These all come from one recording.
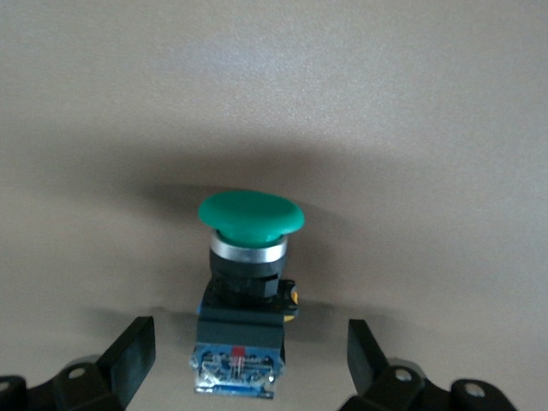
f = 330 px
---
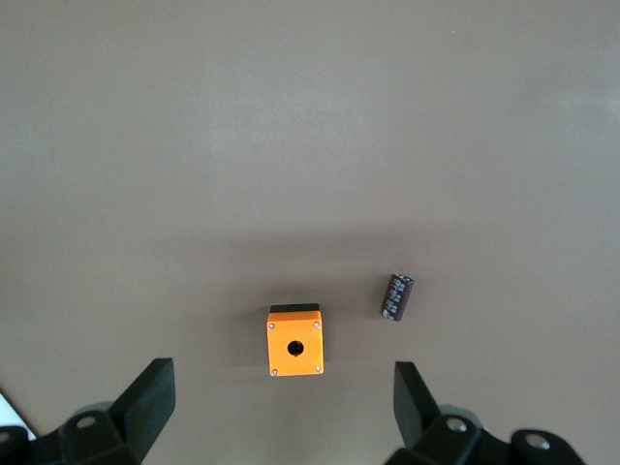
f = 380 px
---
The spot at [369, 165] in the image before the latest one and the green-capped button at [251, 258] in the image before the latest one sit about 6.4 cm from each other.
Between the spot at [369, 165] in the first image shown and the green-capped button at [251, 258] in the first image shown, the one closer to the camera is the green-capped button at [251, 258] in the first image shown.
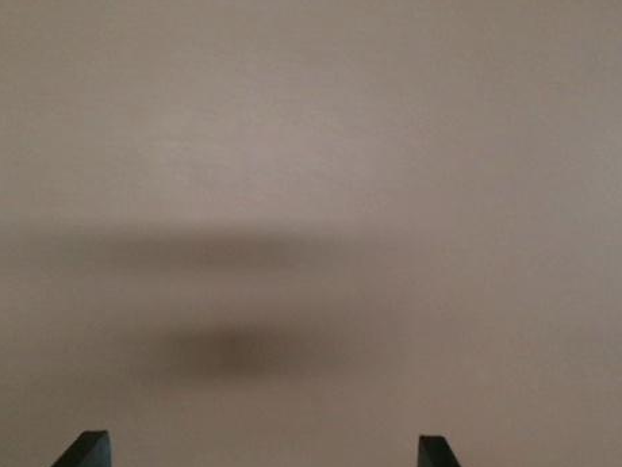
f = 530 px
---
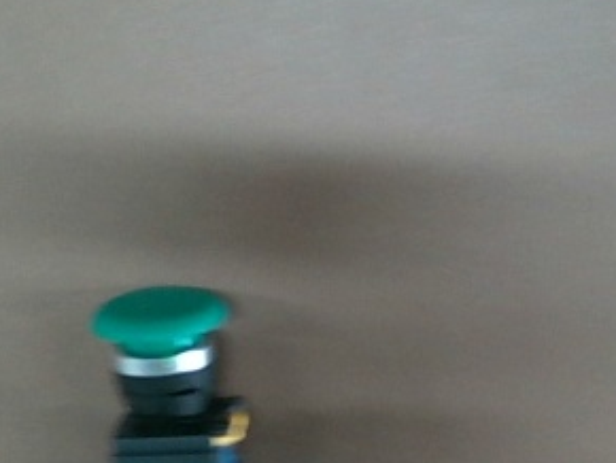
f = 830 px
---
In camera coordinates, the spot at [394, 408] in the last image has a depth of 26.7 cm.
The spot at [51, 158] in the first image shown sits 13.9 cm from the camera.
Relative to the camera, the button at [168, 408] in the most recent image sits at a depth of 23.9 cm.
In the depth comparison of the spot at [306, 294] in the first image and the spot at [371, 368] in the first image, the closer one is the spot at [371, 368] in the first image.
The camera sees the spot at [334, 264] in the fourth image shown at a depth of 26.0 cm.
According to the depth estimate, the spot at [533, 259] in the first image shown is 14.9 cm from the camera.
